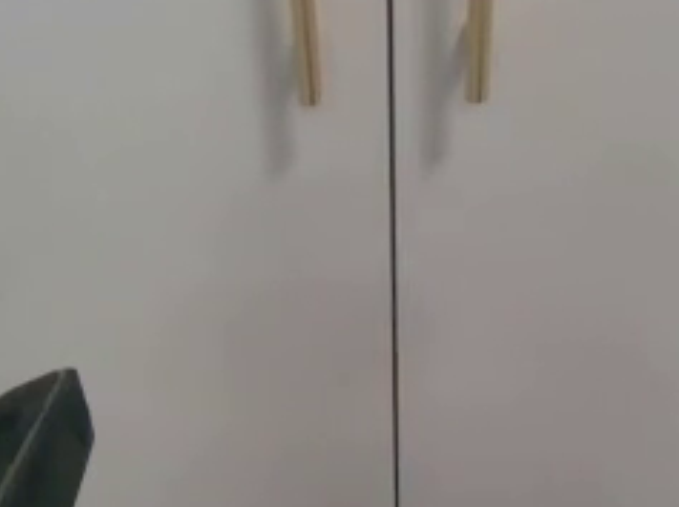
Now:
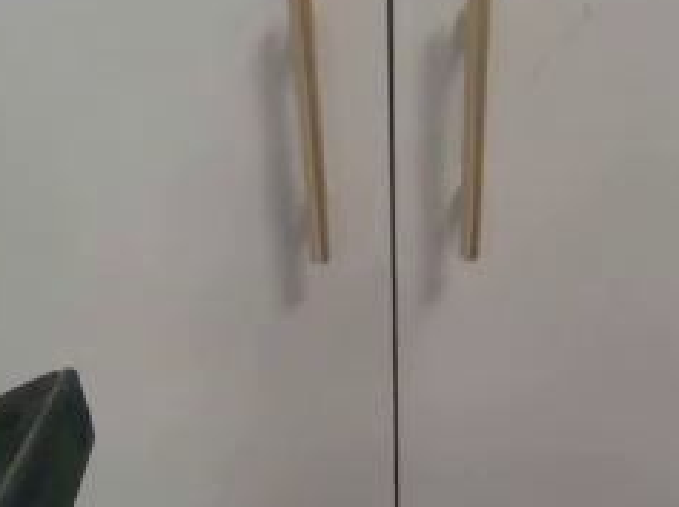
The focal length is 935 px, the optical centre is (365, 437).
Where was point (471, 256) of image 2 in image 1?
[475, 101]
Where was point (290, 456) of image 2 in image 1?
[278, 351]
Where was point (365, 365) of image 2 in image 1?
[359, 239]
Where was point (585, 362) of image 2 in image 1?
[602, 236]
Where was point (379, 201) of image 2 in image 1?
[373, 35]
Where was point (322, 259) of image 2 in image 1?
[309, 105]
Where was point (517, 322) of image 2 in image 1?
[526, 187]
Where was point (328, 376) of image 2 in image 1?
[318, 253]
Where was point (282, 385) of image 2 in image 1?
[267, 263]
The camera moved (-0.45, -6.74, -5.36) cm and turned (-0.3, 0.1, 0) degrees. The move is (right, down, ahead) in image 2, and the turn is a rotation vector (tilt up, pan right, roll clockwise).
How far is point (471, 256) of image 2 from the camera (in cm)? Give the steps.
Match in image 1: (475, 101)
Lens distortion: small
With the camera's turn undone = (475, 101) rotated by (0.3, -0.1, 0) degrees = (474, 96)
Disparity in y = 96 - 256 = -160 px
Pixels from centre = 96 - 437 = -341 px
Depth = (focal length · move down - pixels from centre · move ahead) / disparity = (935 · (-6.74) - (-341) · (-5.36)) / (-160) = (-6301.9 - 1827.76) / (-160) = -8129.66 / (-160) = 50.8 cm
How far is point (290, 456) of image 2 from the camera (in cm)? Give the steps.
Match in image 1: (278, 351)
Lens distortion: small
With the camera's turn undone = (278, 351) rotated by (0.3, -0.1, 0) degrees = (276, 346)
Disparity in y = 346 - 456 = -110 px
Pixels from centre = 346 - 437 = -91 px
Depth = (focal length · move down - pixels from centre · move ahead) / disparity = (935 · (-6.74) - (-91) · (-5.36)) / (-110) = (-6301.9 - 487.76) / (-110) = -6789.66 / (-110) = 61.7 cm
